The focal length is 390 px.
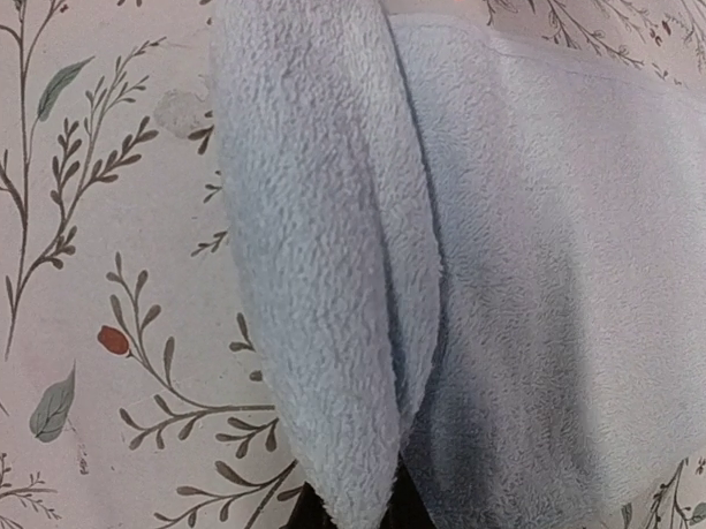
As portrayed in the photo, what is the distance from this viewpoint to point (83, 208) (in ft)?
0.327

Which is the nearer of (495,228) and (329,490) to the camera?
(329,490)

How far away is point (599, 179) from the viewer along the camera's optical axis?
0.126 meters

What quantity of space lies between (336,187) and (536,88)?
0.103 metres

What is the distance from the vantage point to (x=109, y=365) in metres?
0.097

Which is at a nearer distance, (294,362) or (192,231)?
(294,362)

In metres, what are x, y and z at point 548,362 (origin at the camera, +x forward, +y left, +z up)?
(0.109, -0.061, -0.031)

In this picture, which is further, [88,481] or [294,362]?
[88,481]

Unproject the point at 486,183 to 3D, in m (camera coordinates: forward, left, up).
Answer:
(0.109, -0.039, 0.023)

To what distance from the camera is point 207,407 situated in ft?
0.330

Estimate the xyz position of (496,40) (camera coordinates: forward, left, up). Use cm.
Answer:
(12.9, -5.6, 8.7)

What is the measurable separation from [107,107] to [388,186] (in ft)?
0.314

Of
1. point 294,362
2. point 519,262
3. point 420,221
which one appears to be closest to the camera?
point 294,362

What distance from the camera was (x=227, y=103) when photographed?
7.5 centimetres

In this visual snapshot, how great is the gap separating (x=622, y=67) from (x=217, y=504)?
0.243 meters

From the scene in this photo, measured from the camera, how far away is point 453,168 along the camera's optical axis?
0.105 m

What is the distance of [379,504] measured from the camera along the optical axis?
0.214ft

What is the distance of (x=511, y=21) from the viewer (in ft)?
0.438

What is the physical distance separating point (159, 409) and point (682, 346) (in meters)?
0.200

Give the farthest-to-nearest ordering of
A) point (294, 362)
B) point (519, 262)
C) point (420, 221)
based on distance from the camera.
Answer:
1. point (519, 262)
2. point (420, 221)
3. point (294, 362)

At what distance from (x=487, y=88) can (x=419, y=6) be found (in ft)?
0.146

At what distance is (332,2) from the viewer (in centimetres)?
8.6

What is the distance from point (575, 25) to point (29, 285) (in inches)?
9.57
